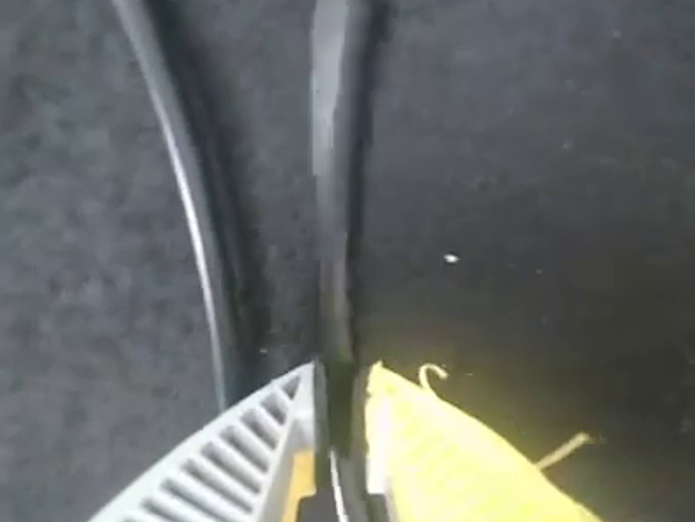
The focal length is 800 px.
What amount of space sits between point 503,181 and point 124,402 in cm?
5.9

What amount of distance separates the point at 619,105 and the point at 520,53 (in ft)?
0.047

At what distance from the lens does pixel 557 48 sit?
96 mm

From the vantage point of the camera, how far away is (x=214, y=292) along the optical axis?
0.106m

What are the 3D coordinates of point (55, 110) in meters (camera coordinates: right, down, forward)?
(-0.034, -0.018, 0.099)

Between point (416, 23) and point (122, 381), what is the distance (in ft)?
0.198

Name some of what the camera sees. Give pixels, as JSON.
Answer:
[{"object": "thin dark cable", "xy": [333, 145]}]

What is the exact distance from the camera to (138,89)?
0.098 m

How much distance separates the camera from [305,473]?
109 mm

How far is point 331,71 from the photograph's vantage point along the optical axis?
0.319ft

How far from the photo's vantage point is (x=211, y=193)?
102 mm

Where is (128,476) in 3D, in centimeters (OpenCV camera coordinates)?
(-3.1, 3.0, 11.6)

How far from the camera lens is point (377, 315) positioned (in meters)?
0.108

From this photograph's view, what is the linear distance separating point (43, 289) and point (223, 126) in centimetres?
3.2

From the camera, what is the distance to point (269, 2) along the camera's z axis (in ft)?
0.311
